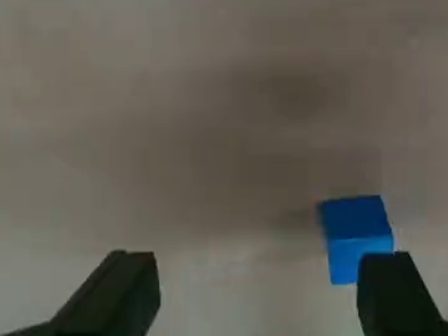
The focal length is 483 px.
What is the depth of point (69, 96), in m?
0.35
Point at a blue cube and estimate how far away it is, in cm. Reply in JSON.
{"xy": [357, 238], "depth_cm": 36.0}
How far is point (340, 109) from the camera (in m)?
0.36
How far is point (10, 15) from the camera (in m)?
0.32
